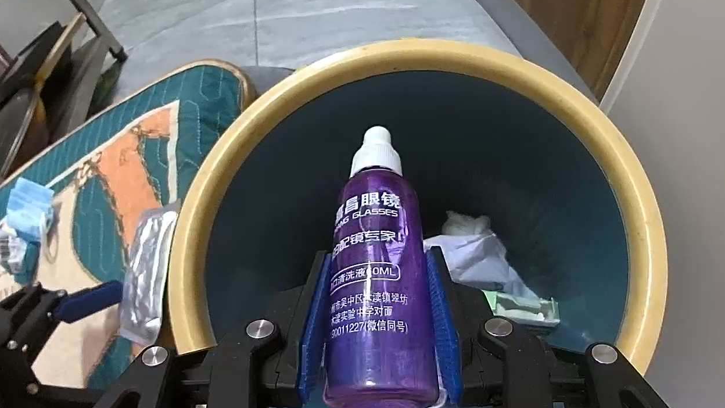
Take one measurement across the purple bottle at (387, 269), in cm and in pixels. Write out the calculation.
True size ≈ 2.9 cm
Endpoints: (330, 269), (425, 269)
Size in the image = 425 - 330 = 95 px
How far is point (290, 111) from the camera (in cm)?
21.6
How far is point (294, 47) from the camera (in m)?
0.637
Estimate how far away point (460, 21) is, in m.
0.604
